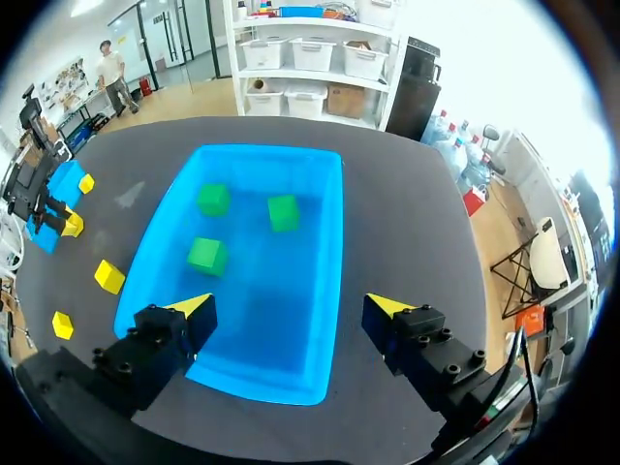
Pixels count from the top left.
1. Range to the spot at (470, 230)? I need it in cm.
24.3 centimetres
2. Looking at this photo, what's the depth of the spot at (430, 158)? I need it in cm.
33.0 centimetres
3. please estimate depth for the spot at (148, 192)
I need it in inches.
10.9 inches
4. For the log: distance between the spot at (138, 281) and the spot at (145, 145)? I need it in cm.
39.0 centimetres
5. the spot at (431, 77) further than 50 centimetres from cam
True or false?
true
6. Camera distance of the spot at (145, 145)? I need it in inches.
14.0 inches
